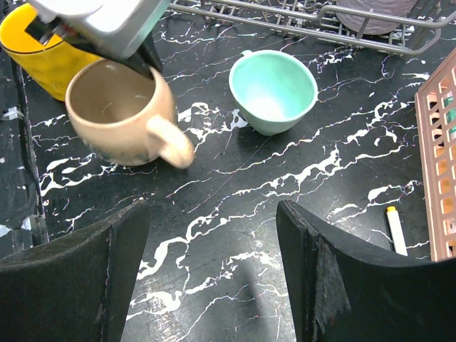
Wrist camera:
Query: How far do the fingertips need to slide left or right to match up with the cream mug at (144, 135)?
Result: 6.6 cm to the left
Query: Please report the distance between the lens and the small teal ceramic cup at (273, 87).
Result: 32.8 cm
Query: Would moving the gripper 10 cm in its pointing direction leave it still before the yellow cup at (54, 63)?
Result: Yes
Query: Could you estimate how far the dish rack at (312, 18) is from the fingertips of the gripper?
Result: 25.5 cm
Query: Looking down the gripper's axis, how far ahead of the tips is the cream mug?
Result: 10.8 cm
Query: How far does the yellow cup at (54, 63) sit to either side of the jaws?
Result: 17.5 cm to the left
Query: Should the hand be moved left or right to match up with the small teal ceramic cup at (273, 87)?
Result: Right
